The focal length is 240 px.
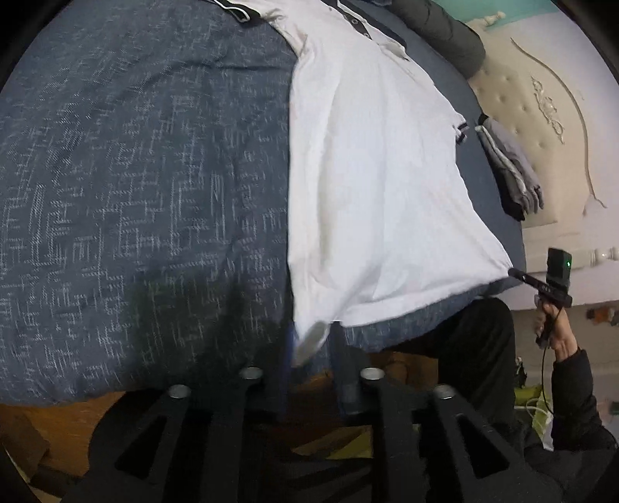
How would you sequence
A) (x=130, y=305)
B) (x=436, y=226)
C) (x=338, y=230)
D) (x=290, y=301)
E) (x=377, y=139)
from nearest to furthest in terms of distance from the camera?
(x=130, y=305)
(x=290, y=301)
(x=338, y=230)
(x=377, y=139)
(x=436, y=226)

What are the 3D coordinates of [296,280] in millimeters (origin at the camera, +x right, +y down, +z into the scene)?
(-9, 12, 168)

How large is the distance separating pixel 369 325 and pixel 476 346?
1.111 ft

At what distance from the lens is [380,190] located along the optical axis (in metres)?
0.238

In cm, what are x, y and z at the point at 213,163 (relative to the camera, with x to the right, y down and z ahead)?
(-7.2, -7.4, 15.6)

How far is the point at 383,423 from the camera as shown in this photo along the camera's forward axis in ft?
0.179

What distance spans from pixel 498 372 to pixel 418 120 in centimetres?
48.6

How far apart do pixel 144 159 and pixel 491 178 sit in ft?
2.952

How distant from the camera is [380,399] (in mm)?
66

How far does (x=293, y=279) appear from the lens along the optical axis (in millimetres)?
169

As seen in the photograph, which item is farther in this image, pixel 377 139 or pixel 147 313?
pixel 377 139

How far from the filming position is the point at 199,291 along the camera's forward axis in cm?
13.8

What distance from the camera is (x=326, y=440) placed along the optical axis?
510mm

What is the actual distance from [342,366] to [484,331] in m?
0.462

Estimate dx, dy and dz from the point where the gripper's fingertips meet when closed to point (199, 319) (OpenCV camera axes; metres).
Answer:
(-0.069, 0.000, 0.004)

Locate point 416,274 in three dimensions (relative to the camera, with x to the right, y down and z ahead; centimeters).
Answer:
(12.2, 1.3, 25.3)

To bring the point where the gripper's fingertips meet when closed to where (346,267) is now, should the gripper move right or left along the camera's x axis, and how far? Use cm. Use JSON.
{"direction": "right", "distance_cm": 2.9}

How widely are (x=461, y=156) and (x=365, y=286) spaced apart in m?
0.515

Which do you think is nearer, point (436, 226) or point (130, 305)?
point (130, 305)

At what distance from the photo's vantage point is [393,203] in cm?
25.0

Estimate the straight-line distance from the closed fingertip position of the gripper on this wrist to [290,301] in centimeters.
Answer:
4.1

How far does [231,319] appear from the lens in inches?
5.72

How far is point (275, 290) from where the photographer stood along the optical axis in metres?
0.164

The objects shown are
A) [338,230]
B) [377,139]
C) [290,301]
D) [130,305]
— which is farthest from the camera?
[377,139]

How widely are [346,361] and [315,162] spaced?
0.164m

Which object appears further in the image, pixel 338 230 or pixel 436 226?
pixel 436 226

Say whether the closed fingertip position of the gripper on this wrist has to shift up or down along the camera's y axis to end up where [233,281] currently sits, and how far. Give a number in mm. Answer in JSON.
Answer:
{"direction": "up", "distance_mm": 23}
